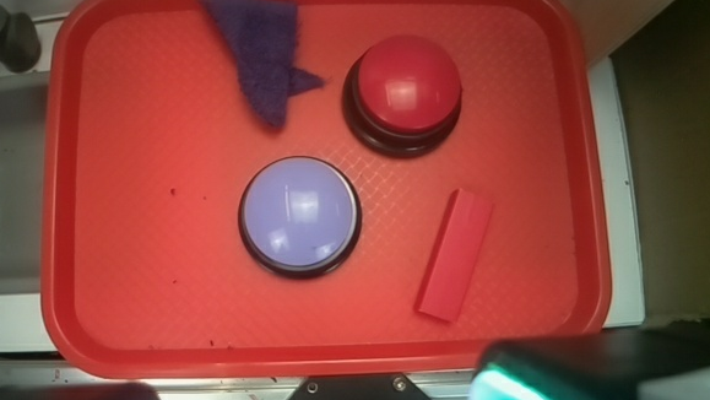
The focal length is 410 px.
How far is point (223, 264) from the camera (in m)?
0.29
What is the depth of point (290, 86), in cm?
29.8
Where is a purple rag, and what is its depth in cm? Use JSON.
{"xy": [260, 47], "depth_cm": 28.9}
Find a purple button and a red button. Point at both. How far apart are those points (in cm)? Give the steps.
Purple button: pixel (302, 215), depth: about 27.3 cm
Red button: pixel (408, 84), depth: about 26.6 cm
Difference in the image plane: about 11.2 cm
Depth difference = 27.3 - 26.6 = 0.7 cm
Total distance = sqrt(difference in the image plane^2 + depth difference^2) = sqrt(11.2^2 + 0.7^2) = 11.2 cm
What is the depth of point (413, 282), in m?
0.29
